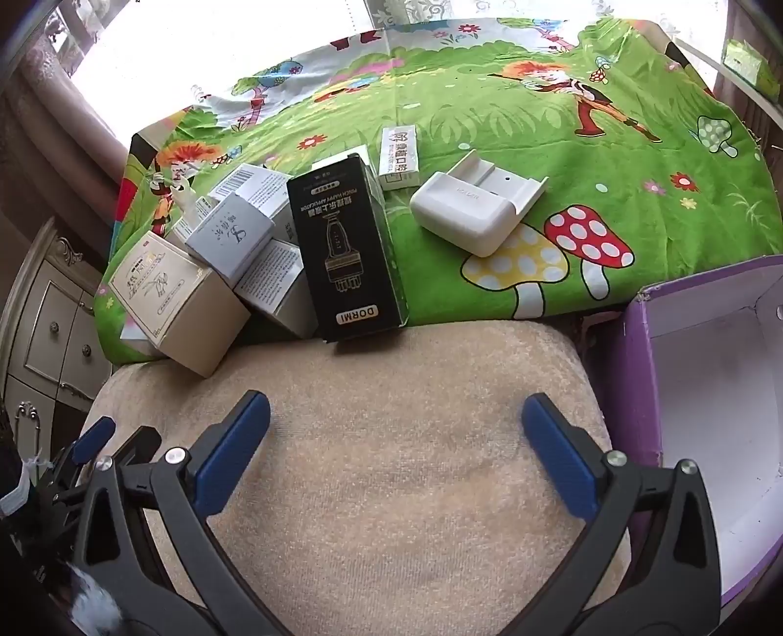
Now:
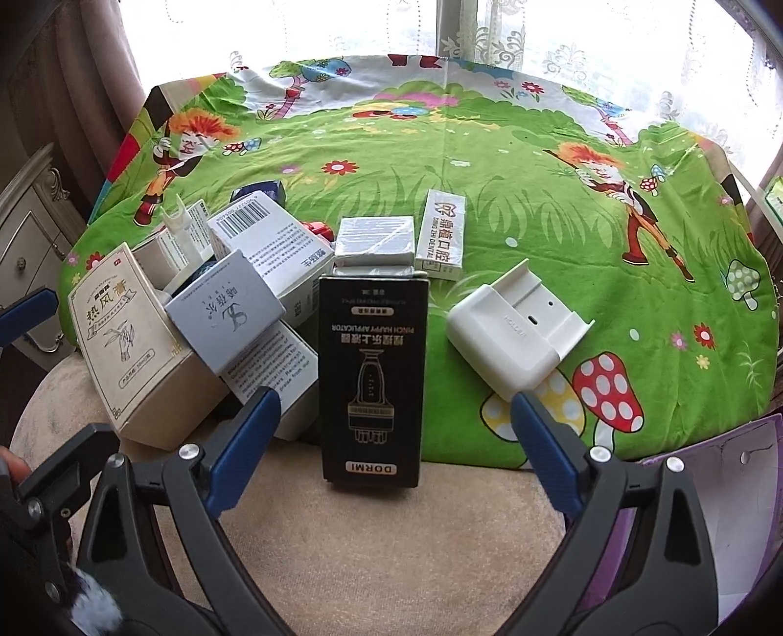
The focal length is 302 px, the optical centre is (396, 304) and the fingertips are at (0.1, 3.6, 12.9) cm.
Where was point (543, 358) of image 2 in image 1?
[498, 207]
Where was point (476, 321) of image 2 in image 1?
[433, 197]
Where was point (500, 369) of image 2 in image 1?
[461, 226]
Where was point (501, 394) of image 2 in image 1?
[472, 250]
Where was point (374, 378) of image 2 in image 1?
[338, 234]
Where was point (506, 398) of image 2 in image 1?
[479, 253]
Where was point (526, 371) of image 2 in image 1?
[484, 219]
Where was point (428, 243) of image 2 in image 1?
[388, 162]
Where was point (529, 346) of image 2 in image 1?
[483, 202]
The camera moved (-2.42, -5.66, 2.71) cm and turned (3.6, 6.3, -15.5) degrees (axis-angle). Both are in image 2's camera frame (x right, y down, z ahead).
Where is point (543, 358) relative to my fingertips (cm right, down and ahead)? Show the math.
Match in image 1: (498, 207)
Lens distortion: too large to triangulate
Estimated depth ≈ 13.8 cm
Right of the camera ≈ 7.4 cm
Down from the camera ≈ 2.7 cm
From the fingertips = (right, down, depth) - fingertips = (7.4, 2.7, 13.8) - (0.1, 3.6, 12.9) = (7.3, -0.9, 0.9) cm
Between the fingers? no
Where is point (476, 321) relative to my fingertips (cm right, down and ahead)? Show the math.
Match in image 1: (433, 197)
Lens distortion: small
Without the rotation = (433, 197) rotated by (-3.6, -6.3, 15.5) degrees = (423, 228)
Shift in y = 228 - 321 = -93 px
Pixels from centre = 228 - 304 = -76 px
Depth = (focal length * move down - pixels from centre * move ahead) / shift = (302 * (-5.66) - (-76) * 2.71) / (-93) = (-1709.32 - (-205.96)) / (-93) = -1503.36 / (-93) = 16.2 cm
Right of the camera = (x - centre x) * depth / focal length = (476 - 396) * 16.2 / 302 = 4.3 cm
Down from the camera = (y - centre y) * depth / focal length = (321 - 304) * 16.2 / 302 = 0.9 cm
From the fingertips = (right, down, depth) - fingertips = (4.3, 0.9, 16.2) - (0.1, 3.6, 12.9) = (4.2, -2.7, 3.3) cm
Between the fingers? no
